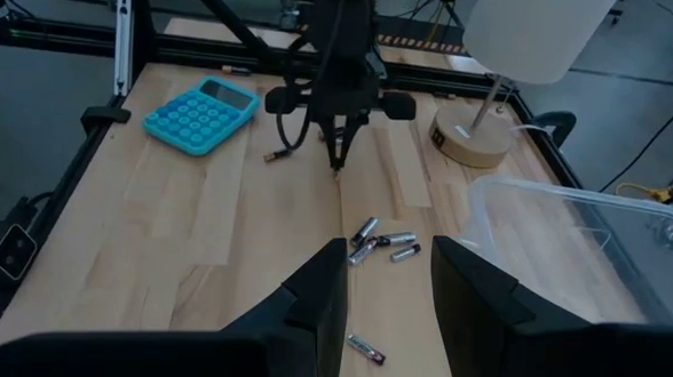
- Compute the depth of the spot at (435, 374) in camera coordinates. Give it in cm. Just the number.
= 37.9
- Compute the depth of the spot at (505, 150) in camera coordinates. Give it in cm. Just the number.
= 60.9
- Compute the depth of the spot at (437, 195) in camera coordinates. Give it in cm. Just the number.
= 55.6
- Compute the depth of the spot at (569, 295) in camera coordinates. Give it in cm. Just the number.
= 47.0
